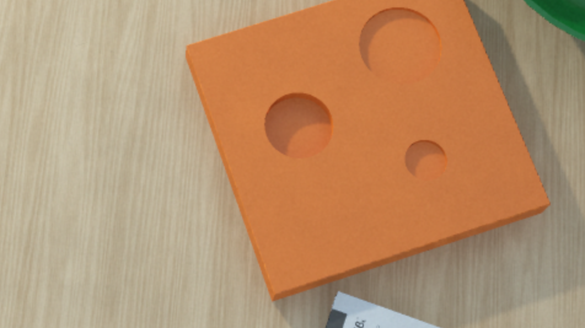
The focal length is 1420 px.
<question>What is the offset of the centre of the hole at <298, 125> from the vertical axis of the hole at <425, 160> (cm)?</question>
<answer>6.4</answer>
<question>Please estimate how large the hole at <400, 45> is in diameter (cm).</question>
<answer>4.1</answer>
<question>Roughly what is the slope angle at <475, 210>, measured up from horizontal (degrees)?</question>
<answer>0</answer>
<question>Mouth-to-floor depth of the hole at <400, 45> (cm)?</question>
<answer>0.3</answer>
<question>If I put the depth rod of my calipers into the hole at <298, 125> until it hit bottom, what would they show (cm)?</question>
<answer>0.8</answer>
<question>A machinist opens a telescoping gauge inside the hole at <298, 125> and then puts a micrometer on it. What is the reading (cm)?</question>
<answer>3.4</answer>
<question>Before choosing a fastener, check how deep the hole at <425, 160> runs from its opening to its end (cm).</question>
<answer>0.4</answer>
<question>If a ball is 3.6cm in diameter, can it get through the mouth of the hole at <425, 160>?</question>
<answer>No</answer>
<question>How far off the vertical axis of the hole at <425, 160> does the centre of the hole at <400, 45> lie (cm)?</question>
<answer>6.0</answer>
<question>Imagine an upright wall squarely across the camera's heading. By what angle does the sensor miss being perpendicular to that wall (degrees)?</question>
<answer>17</answer>
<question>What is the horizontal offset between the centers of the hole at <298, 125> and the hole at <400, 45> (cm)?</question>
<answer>6.6</answer>
